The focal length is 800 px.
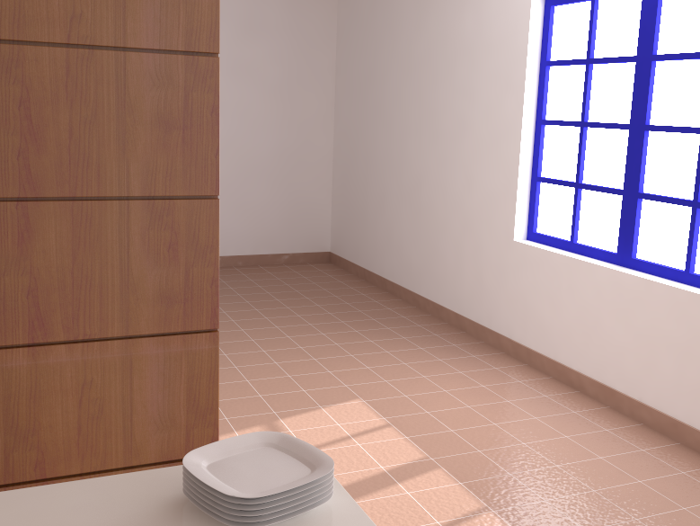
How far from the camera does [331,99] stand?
737 centimetres

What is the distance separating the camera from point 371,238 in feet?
22.2

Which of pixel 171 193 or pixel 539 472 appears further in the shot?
pixel 539 472

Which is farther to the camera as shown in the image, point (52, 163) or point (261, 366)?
point (261, 366)

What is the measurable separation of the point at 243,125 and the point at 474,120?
261 centimetres

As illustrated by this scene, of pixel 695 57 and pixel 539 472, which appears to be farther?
pixel 695 57

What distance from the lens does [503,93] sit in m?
4.87

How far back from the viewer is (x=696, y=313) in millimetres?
3552

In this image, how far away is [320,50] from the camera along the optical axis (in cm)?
724

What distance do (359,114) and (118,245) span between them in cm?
485

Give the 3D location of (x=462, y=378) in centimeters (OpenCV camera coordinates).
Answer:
(63, 65, 445)

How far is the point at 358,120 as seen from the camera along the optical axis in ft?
22.6

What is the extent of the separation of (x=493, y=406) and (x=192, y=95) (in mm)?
2466

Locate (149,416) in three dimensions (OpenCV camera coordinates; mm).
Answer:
(-591, 453, 2366)

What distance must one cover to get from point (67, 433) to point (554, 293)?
297 centimetres

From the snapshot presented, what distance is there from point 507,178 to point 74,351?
324 cm

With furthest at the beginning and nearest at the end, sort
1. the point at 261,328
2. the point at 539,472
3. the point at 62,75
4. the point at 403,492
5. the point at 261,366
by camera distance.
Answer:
the point at 261,328 → the point at 261,366 → the point at 539,472 → the point at 403,492 → the point at 62,75

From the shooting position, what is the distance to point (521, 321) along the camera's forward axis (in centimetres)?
480

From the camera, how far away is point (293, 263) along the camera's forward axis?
7508mm

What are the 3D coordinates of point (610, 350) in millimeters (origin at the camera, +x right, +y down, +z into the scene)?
(1345, 450, 4085)

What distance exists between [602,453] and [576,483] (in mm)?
357

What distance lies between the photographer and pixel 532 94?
469 centimetres

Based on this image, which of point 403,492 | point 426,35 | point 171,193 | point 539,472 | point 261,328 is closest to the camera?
point 171,193
